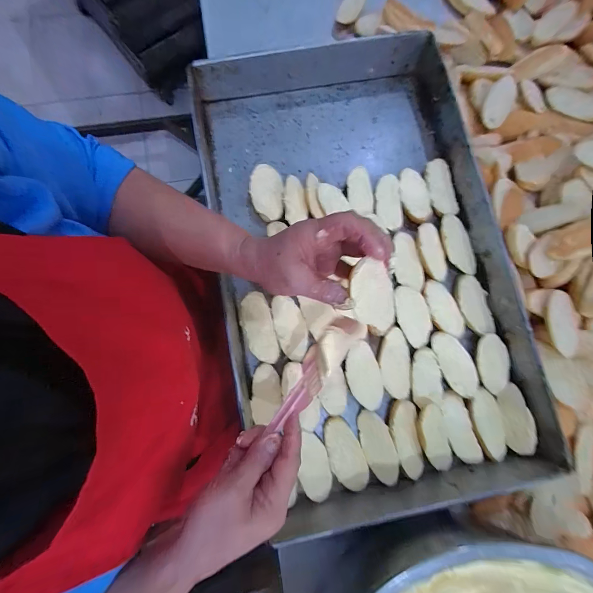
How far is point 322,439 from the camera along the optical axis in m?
0.37

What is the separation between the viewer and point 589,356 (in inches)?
14.65

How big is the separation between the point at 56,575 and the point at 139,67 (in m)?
1.45

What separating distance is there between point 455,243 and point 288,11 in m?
0.50

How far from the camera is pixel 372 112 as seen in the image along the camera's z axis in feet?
1.51

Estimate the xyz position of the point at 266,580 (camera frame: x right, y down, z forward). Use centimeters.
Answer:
(-4.1, 38.1, 38.2)

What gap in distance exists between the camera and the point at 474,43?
17.71 inches

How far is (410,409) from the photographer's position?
37.5cm

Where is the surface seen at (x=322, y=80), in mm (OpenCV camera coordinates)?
(41, -343, 450)

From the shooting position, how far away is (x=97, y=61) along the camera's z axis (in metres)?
1.29

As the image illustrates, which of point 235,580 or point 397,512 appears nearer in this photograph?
point 397,512

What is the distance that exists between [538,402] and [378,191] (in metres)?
0.35

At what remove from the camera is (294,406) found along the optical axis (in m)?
0.25

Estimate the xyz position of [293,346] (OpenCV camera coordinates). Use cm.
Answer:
(-0.4, 6.8, 38.3)

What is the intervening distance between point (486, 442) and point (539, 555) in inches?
5.33

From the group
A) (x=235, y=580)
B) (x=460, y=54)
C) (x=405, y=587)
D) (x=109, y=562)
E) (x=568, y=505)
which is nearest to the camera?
(x=109, y=562)

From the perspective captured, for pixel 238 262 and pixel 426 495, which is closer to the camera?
pixel 238 262

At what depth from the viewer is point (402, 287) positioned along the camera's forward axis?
1.296 ft

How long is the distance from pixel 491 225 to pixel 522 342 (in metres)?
0.16

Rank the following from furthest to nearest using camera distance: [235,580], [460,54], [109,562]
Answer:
[460,54]
[235,580]
[109,562]

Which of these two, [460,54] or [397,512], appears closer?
[397,512]

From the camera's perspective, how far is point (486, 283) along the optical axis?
0.40 m

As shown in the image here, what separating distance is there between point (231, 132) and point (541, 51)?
0.51 m
